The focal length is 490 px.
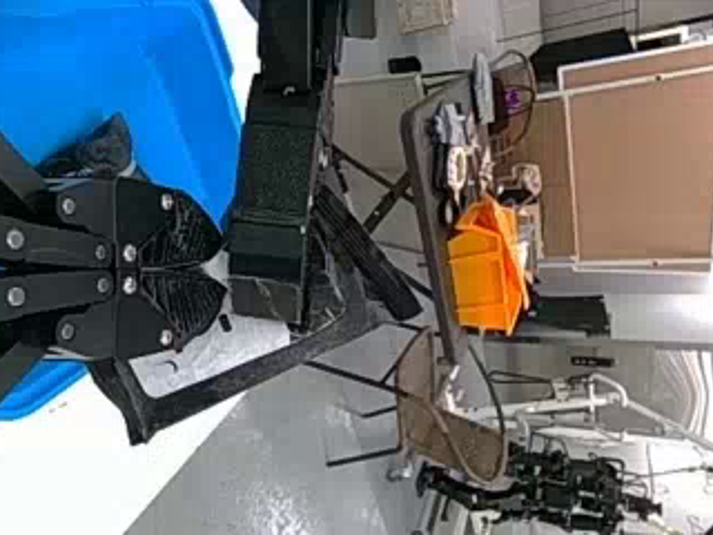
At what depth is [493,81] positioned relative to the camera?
260.1 centimetres

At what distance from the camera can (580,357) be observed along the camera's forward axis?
4.520 m

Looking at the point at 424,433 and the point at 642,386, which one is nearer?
the point at 424,433

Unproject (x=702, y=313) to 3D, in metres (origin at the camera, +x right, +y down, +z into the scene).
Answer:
(3.103, 0.409, 4.173)

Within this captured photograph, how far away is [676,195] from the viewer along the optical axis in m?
3.001

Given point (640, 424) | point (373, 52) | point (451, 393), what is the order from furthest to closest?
point (640, 424) > point (451, 393) > point (373, 52)

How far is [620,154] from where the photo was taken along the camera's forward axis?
3006 mm

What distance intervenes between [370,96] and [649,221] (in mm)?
2189

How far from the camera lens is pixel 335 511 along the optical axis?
7.348ft

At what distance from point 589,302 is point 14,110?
206.66 inches

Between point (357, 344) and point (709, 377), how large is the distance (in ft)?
11.815

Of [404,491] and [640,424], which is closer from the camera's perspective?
[404,491]

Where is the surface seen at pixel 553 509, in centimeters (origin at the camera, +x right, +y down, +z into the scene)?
(113.7, 139.4, 272.8)

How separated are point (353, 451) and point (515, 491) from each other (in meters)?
1.179

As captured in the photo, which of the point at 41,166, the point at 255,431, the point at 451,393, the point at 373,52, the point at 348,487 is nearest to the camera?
the point at 41,166

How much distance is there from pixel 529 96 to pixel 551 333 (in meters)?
2.689

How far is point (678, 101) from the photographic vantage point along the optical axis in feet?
9.055

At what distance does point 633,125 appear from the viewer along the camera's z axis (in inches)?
114.34

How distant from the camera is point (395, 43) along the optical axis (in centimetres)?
292.6

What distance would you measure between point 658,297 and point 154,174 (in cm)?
511.2

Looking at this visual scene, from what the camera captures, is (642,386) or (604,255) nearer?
(604,255)

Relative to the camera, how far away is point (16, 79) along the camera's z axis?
36.8 centimetres

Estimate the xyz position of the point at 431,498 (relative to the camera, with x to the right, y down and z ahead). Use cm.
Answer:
(49.9, 153.8, 319.9)
